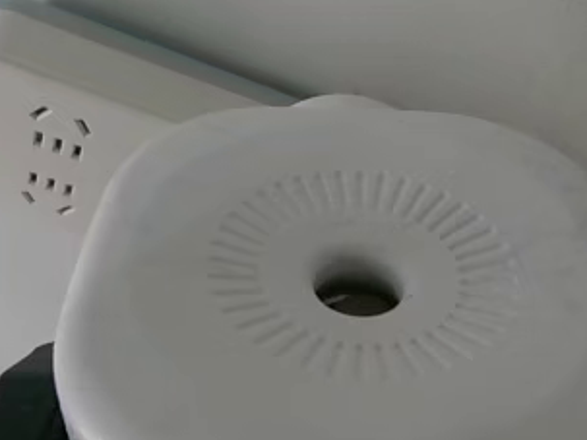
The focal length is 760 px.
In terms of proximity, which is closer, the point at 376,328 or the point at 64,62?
the point at 376,328

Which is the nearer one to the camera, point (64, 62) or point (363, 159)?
point (363, 159)

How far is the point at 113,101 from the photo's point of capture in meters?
0.221

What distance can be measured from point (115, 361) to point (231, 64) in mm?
187

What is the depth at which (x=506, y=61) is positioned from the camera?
8.67 inches

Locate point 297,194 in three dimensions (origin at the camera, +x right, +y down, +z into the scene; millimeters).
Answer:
(0, -2, 80)

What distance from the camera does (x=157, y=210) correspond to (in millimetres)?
76

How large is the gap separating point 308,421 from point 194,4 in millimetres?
185

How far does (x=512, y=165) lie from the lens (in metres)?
0.083

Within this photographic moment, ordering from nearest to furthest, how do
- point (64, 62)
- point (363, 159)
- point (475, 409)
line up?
point (475, 409)
point (363, 159)
point (64, 62)

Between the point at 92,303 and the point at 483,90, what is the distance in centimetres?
18.5

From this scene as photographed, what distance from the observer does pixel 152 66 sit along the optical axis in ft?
0.738

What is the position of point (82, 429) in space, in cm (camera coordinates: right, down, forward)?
(-1.7, 1.7, 6.1)

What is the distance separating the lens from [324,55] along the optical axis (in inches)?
9.11

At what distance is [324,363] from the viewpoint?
2.55 inches

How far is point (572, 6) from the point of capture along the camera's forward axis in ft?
0.663

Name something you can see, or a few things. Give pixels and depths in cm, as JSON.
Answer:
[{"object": "small white rounded plastic heater", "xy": [357, 402], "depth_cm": 6.2}]

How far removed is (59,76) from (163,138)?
0.472ft
